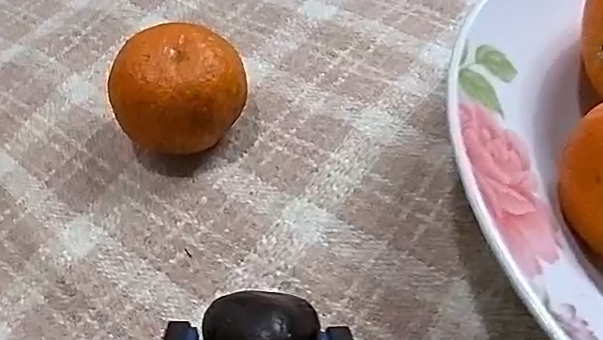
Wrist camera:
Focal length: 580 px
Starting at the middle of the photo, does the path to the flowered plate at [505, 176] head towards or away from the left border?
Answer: Away from.
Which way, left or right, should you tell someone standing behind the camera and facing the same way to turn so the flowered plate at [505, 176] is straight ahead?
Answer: Right.
